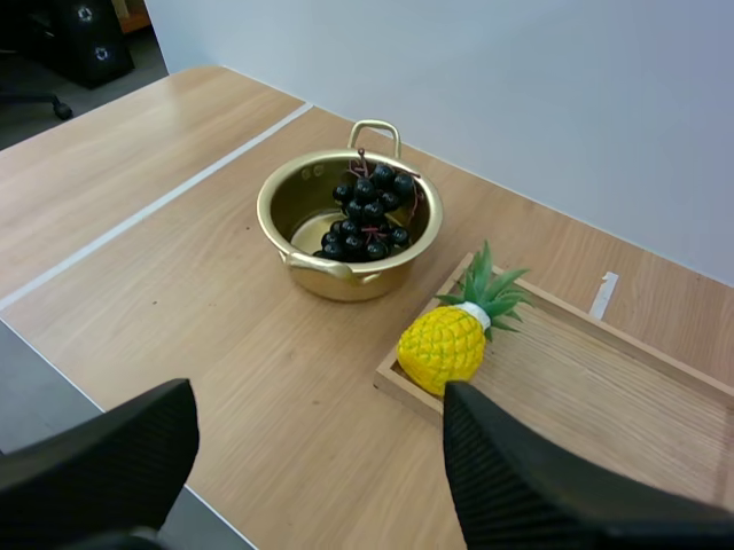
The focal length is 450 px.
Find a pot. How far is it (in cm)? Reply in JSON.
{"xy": [296, 206], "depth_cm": 45.3}
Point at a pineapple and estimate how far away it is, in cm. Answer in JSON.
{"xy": [442, 346], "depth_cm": 31.6}
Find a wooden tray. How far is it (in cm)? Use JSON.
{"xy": [594, 390], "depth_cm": 36.2}
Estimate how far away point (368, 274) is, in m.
0.356
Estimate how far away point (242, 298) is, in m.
0.413
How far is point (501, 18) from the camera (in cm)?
42.0
